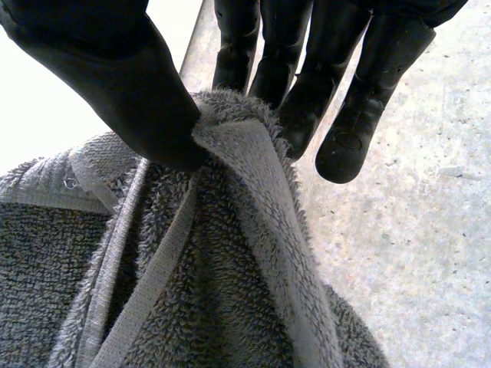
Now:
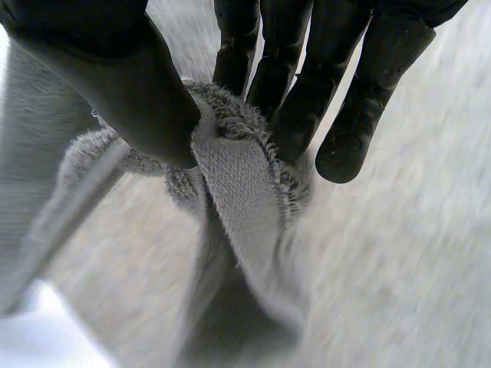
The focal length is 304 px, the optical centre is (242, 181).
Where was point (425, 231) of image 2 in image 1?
[406, 186]
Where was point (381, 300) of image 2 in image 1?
[384, 245]
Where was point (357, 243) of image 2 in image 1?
[358, 207]
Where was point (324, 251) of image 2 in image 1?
[334, 219]
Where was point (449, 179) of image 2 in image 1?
[417, 141]
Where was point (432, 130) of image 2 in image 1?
[398, 102]
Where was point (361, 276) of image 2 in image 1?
[366, 231]
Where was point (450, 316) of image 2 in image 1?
[434, 245]
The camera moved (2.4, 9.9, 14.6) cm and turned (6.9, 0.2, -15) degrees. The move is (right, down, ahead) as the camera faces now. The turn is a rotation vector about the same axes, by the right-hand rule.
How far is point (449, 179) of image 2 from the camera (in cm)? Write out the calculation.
Match in image 1: (417, 141)
Lens distortion: small
Without the rotation = (417, 141) rotated by (-6.9, -0.2, 15) degrees = (415, 224)
Parallax in y = 224 - 179 = 45 px
Pixels from centre = 224 - 181 = 43 px
Depth = (focal length * move down - pixels from centre * move ahead) / parallax = (304 * 9.9 - 43 * 14.6) / 45 = (3009.6 - 627.8) / 45 = 2381.8 / 45 = 52.9 cm
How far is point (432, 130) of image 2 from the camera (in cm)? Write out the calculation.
Match in image 1: (398, 102)
Lens distortion: small
Without the rotation = (398, 102) rotated by (-6.9, -0.2, 15) degrees = (404, 182)
Parallax in y = 182 - 130 = 52 px
Pixels from centre = 182 - 181 = 1 px
Depth = (focal length * move down - pixels from centre * move ahead) / parallax = (304 * 9.9 - 1 * 14.6) / 52 = (3009.6 - 14.6) / 52 = 2995 / 52 = 57.6 cm
